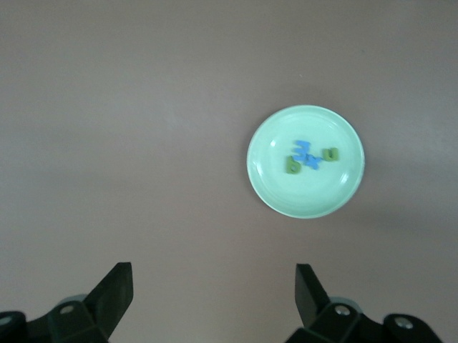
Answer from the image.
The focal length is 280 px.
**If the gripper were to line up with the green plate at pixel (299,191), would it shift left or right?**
Right.

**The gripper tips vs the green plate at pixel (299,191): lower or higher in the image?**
Lower.

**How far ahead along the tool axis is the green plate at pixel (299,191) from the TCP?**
35.7cm.

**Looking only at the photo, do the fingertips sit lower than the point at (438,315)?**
No.

